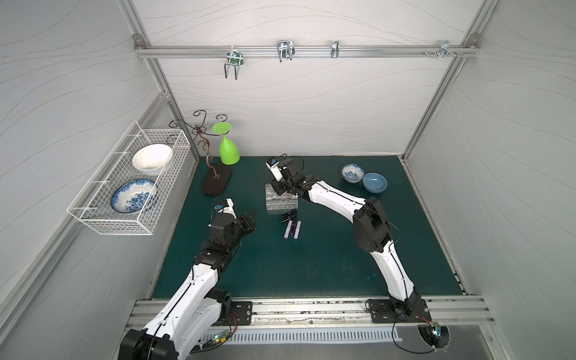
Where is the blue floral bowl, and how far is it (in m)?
(352, 173), 1.144 m
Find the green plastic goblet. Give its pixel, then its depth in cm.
(229, 154), 93.6 cm
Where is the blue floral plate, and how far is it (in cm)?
(132, 196), 65.7 cm
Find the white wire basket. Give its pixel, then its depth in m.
(127, 193), 0.646 m
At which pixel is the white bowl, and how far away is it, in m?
(156, 156), 0.736 m
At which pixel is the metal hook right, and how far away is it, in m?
(444, 48), 0.788 m
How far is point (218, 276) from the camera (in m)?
0.578
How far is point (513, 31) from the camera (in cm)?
68.0
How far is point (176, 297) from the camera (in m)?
0.481
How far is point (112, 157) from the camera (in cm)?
67.5
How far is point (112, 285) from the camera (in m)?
0.670
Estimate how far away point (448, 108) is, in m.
0.950
